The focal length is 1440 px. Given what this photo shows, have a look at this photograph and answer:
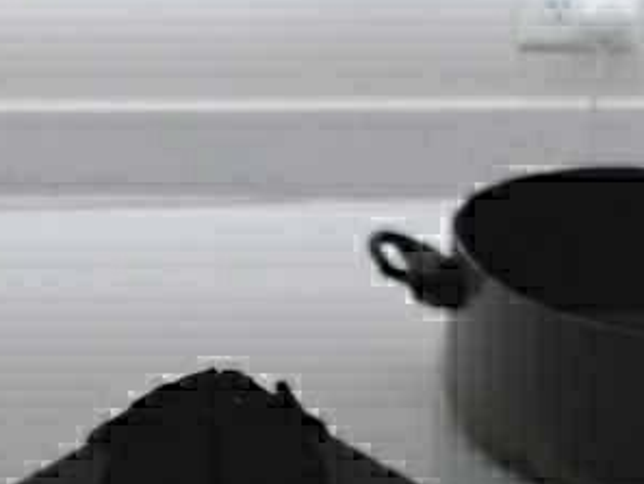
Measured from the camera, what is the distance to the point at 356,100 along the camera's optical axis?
1347 mm

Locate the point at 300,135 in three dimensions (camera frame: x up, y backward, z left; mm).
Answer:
(97, -1342, 21)

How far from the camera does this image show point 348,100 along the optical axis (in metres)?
1.346

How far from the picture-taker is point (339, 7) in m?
1.321

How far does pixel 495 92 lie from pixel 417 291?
0.433 metres

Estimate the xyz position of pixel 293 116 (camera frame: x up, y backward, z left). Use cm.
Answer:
(11.4, -133.2, 2.6)

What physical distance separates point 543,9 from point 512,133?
0.371ft

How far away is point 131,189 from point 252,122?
0.428 ft

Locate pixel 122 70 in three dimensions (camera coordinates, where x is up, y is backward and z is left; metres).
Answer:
(0.157, -1.328, 0.183)

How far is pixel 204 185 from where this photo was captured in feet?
4.441

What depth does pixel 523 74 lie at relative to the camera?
1.350 meters

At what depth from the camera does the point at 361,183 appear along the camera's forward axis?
4.471 ft

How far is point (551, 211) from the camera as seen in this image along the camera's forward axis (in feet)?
3.570

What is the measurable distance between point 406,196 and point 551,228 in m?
0.291

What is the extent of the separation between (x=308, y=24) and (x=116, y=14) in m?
0.174

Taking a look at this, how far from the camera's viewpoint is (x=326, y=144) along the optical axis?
1.346 meters

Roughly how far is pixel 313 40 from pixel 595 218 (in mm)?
352

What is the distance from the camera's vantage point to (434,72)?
4.412 ft
